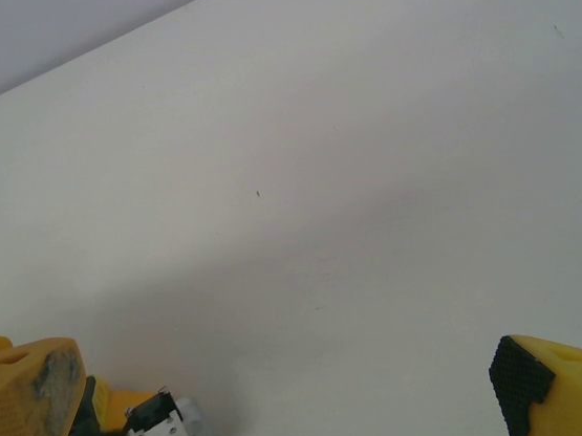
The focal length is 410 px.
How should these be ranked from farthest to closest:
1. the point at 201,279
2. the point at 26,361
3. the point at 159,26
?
1. the point at 159,26
2. the point at 201,279
3. the point at 26,361

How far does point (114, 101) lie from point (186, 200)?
181mm

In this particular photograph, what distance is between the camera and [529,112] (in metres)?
0.276

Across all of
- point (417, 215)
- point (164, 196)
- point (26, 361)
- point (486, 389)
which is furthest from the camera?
point (164, 196)

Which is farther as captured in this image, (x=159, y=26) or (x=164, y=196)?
(x=159, y=26)

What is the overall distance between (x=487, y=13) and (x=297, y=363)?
0.302 metres

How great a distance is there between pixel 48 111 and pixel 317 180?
370mm

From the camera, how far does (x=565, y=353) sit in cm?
8.3

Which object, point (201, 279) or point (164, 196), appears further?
point (164, 196)

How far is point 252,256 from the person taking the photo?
307mm

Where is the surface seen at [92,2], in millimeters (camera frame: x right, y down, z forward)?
(-233, -254, 466)

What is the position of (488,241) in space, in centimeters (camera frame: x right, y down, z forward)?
(12.1, 1.4, 25.3)

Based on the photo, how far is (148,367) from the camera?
0.300 meters

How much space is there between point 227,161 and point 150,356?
16.7 centimetres

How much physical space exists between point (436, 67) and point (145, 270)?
0.284 m

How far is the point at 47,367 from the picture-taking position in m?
0.083

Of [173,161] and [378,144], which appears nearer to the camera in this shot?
[378,144]

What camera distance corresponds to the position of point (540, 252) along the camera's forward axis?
0.790 feet

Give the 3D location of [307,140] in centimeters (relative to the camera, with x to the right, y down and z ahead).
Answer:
(1.3, -6.3, 33.1)

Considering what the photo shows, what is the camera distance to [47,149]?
45.1 centimetres

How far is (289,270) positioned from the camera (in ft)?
0.957

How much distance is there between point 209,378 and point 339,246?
0.416ft

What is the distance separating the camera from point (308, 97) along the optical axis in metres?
0.349
